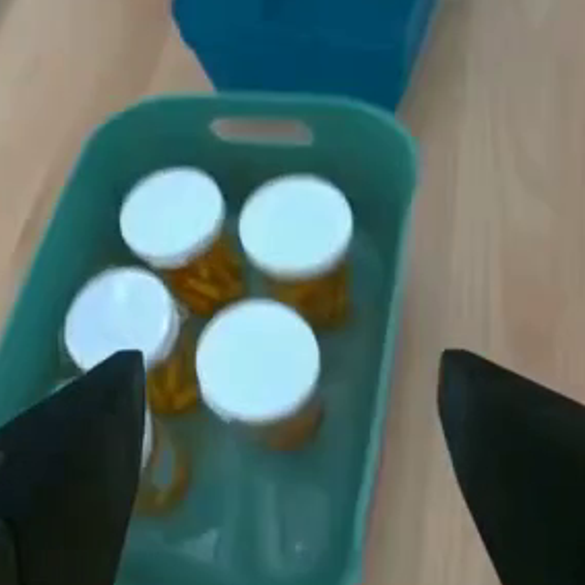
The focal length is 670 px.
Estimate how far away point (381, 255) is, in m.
0.316
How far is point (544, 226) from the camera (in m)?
0.314
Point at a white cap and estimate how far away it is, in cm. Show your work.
Position in the image: (259, 354)
Endpoints: (258, 300), (258, 424)
Size in pixels = 424 - 300 = 124 px
Physical size ≈ 4.6 cm
Distance from the camera = focal length · physical size / size in pixels = 670 · 4.6 / 124 = 24.9 cm
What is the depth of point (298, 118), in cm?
28.6
